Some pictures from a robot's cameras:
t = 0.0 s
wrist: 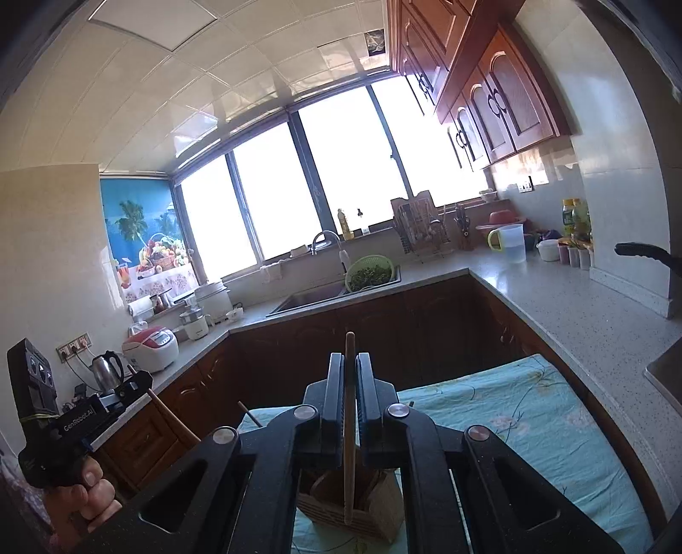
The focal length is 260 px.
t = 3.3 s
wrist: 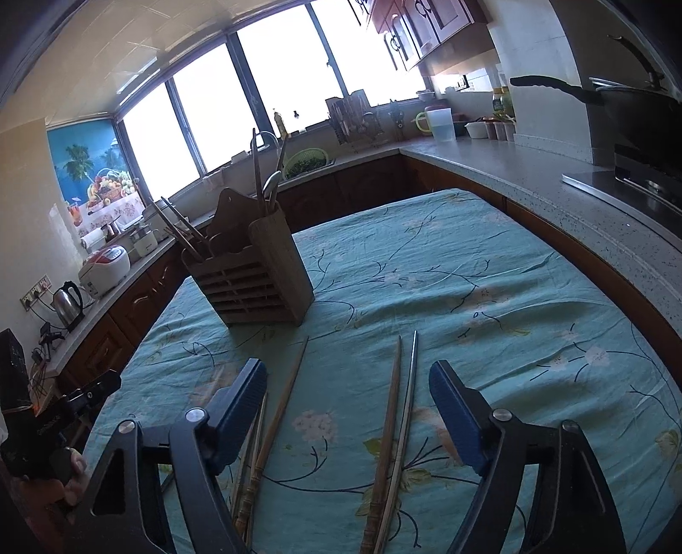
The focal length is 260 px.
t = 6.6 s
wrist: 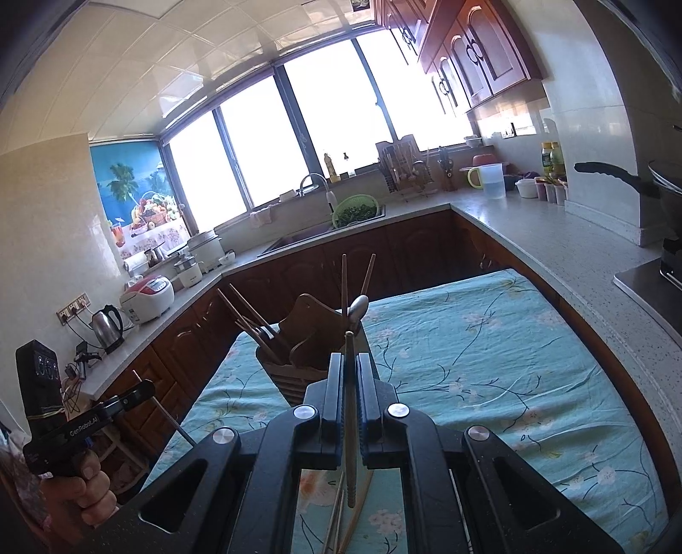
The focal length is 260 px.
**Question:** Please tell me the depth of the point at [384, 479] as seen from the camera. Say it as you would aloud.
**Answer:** Twenty-five centimetres.

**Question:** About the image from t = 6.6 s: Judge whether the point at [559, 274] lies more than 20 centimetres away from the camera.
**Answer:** Yes.

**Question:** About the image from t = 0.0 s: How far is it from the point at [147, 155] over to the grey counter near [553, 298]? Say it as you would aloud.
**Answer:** Two hundred fifty-five centimetres.

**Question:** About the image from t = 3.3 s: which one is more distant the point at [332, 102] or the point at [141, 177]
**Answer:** The point at [141, 177].

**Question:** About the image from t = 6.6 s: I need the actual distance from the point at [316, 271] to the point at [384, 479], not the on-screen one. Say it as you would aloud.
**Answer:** One hundred twenty-five centimetres.

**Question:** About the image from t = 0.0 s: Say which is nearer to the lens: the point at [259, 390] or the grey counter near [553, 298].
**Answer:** The grey counter near [553, 298].

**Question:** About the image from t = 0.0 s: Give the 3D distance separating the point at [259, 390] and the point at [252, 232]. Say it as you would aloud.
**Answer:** One hundred twenty-four centimetres.

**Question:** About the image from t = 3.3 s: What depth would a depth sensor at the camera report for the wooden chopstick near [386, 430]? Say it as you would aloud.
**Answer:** Eighteen centimetres.

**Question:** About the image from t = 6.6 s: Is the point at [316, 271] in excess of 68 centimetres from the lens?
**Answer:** Yes.

